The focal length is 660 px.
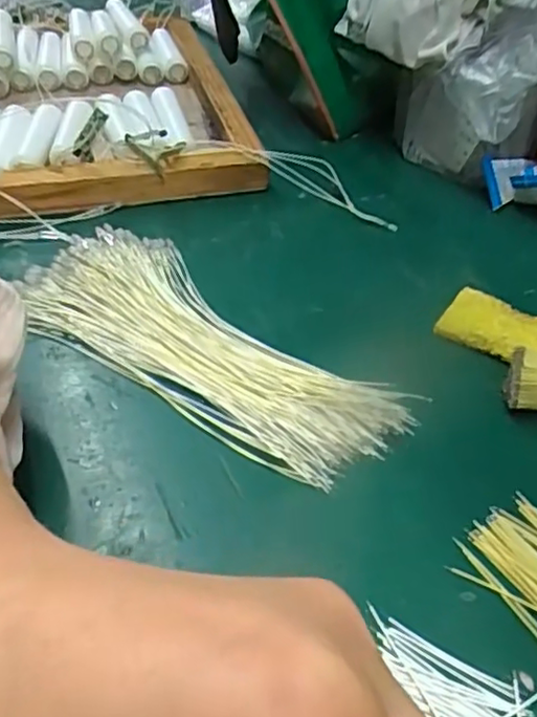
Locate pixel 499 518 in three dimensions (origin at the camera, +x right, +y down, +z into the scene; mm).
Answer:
(87, 60, 242)

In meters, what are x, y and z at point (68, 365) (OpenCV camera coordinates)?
(-0.090, 0.003, 0.302)

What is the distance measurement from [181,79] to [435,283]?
30.5cm

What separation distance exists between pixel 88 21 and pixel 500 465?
1.691 feet

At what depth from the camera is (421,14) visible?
0.38 m

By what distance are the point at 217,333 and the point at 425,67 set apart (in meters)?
0.23

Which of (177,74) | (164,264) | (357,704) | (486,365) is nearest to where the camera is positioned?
(357,704)

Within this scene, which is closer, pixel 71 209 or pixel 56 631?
pixel 56 631

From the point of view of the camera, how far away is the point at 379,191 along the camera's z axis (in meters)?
0.43

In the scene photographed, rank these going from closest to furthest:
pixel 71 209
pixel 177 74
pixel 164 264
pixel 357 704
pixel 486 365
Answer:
1. pixel 357 704
2. pixel 486 365
3. pixel 164 264
4. pixel 71 209
5. pixel 177 74

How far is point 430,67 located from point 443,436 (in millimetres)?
245

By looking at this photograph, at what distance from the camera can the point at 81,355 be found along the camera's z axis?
1.006 ft

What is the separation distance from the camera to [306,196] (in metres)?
0.41

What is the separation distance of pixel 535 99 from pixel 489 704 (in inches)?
12.97

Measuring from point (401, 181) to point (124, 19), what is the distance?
0.951 feet

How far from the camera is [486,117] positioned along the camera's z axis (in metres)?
0.38

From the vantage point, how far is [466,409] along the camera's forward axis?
285 millimetres

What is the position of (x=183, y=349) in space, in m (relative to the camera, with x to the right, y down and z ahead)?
(-0.038, -0.004, 0.304)

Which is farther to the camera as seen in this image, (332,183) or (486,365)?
(332,183)

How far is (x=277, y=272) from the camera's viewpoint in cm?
35.8

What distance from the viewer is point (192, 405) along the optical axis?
0.28m

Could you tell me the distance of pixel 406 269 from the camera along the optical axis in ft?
1.18

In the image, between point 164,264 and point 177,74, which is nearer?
point 164,264
